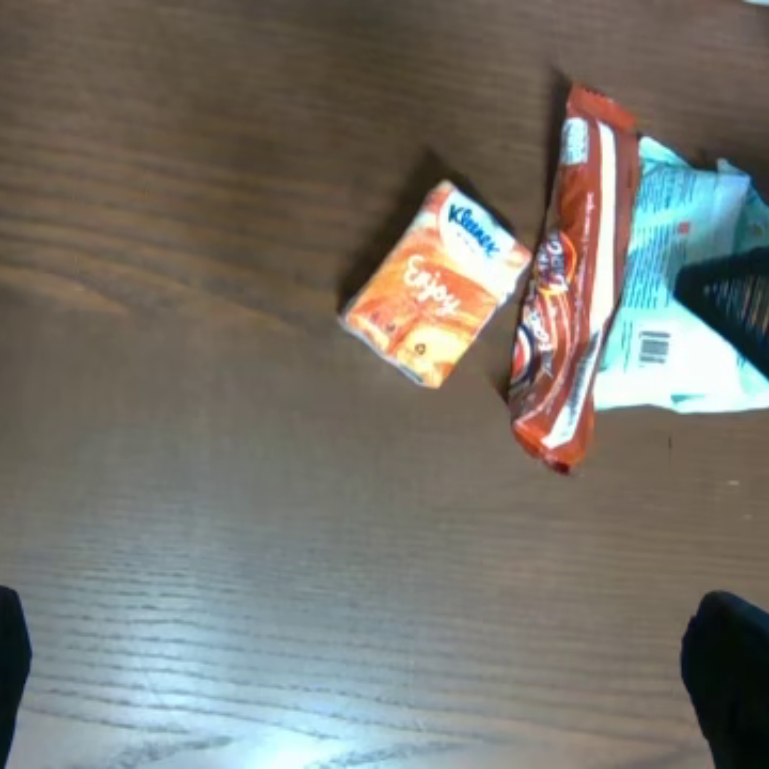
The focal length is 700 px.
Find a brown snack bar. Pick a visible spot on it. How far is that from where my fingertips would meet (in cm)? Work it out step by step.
Where the fingertips would meet: pixel (344, 631), depth ~ 9.5 cm
Brown snack bar: pixel (582, 255), depth ~ 29.7 cm
Ahead = object depth - fingertip depth = 29.7 - 9.5 = 20.2 cm
Right of the fingertips ~ 10.0 cm
Down from the fingertips ~ -9.0 cm
Straight-line distance = sqrt(ahead**2 + right**2 + down**2) = sqrt(20.2**2 + 10.0**2 + (-9.0)**2) = 24.3 cm
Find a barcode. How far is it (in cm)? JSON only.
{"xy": [652, 338], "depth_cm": 29.6}
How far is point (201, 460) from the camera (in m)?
0.305
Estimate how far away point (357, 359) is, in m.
0.314
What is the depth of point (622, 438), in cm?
32.8
